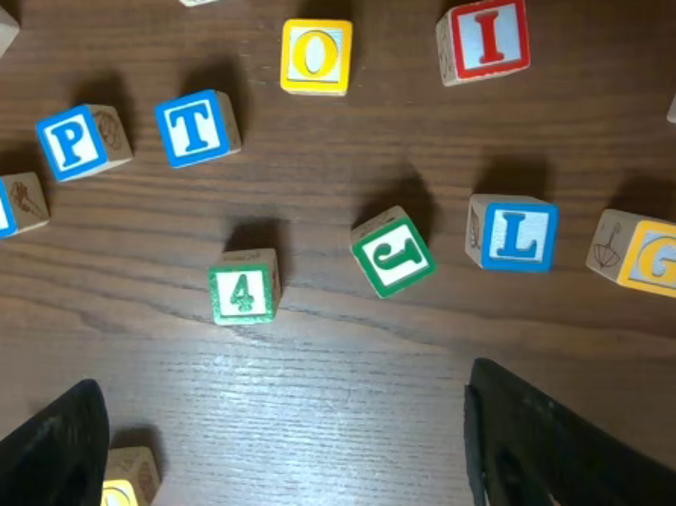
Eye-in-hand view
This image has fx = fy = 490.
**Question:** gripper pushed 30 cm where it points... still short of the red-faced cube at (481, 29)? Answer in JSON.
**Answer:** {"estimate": false}

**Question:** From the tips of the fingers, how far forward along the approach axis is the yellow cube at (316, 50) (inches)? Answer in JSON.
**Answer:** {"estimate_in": 6.1}

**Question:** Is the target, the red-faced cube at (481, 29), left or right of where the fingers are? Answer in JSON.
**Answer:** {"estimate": "right"}

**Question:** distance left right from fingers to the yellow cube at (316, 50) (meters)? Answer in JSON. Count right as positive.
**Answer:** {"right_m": 0.018}

